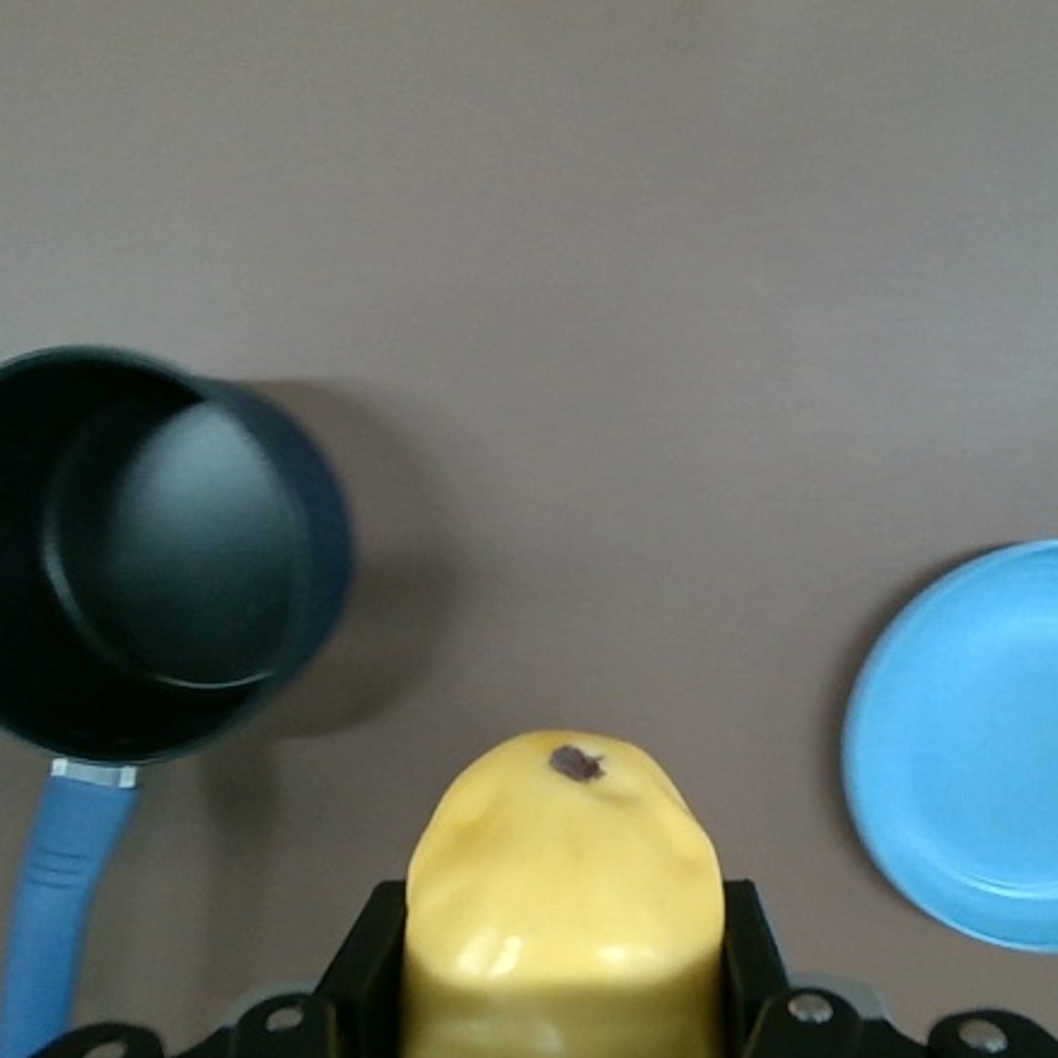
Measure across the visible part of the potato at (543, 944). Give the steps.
Real span: about 4.3 cm
Opposite edges: (404, 944), (728, 944)
Span in the image = 728 - 404 = 324 px
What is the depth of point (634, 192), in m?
0.427
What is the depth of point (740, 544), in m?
0.445
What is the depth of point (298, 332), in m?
0.442
